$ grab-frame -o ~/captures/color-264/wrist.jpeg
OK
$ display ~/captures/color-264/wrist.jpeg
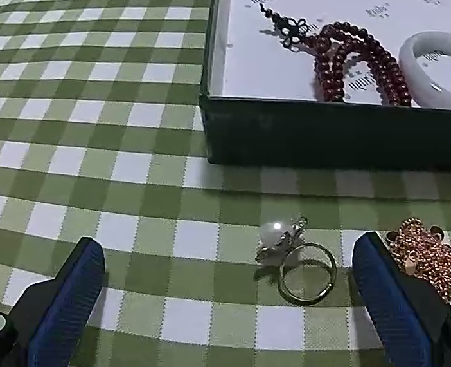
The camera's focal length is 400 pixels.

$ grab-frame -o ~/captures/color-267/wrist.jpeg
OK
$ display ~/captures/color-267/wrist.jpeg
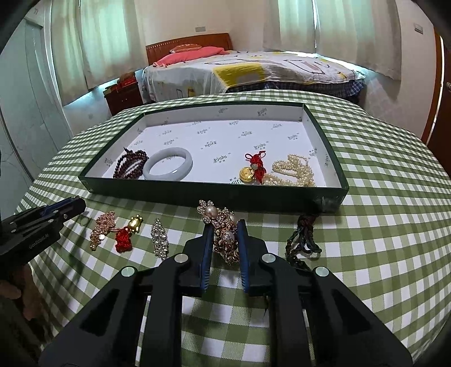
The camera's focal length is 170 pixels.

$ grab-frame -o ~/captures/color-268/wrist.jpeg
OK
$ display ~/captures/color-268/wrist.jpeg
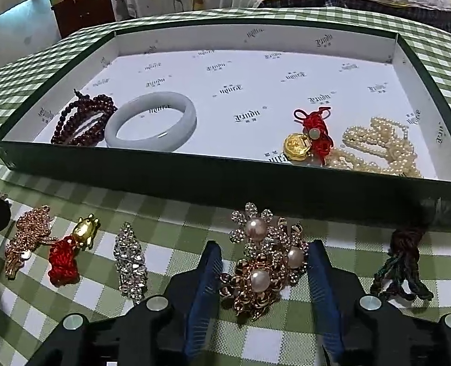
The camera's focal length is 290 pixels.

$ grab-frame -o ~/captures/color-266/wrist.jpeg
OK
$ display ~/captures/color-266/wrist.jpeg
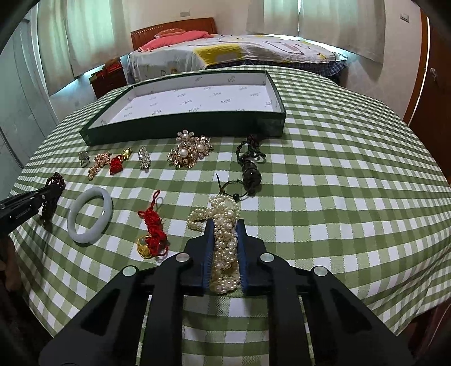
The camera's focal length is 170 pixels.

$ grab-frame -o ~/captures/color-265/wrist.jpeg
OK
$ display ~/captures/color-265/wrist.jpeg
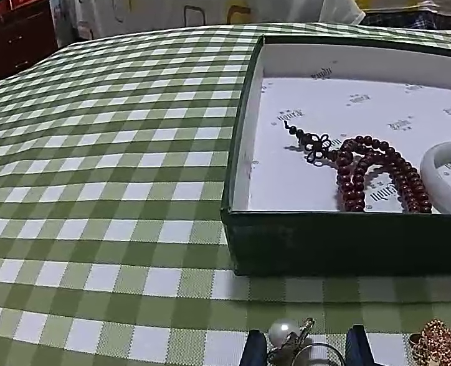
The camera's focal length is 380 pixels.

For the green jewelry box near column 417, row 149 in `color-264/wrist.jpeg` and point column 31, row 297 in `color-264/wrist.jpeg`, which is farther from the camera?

the green jewelry box near column 417, row 149 in `color-264/wrist.jpeg`

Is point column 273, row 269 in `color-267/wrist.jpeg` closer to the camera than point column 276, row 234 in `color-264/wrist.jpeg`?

yes

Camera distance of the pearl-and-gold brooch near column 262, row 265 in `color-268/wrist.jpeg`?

12.0 centimetres

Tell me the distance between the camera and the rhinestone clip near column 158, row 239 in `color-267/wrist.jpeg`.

14.3 centimetres

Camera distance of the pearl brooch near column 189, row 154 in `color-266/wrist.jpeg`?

18.5 centimetres

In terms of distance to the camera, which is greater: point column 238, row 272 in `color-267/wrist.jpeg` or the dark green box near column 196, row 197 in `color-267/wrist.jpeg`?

the dark green box near column 196, row 197 in `color-267/wrist.jpeg`

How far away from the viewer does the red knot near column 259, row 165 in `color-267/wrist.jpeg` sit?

19.1 centimetres

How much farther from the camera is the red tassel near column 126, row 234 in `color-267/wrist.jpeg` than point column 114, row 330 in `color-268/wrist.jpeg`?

7.6 centimetres

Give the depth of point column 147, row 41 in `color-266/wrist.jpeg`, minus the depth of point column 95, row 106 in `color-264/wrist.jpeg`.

149.1 centimetres

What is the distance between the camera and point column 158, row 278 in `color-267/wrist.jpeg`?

6.1 centimetres

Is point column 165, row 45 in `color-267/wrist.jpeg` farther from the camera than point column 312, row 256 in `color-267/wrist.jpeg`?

yes

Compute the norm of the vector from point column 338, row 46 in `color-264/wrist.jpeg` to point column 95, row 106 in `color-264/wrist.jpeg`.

12.5 centimetres

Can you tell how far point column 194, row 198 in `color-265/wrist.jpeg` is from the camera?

19.4 centimetres

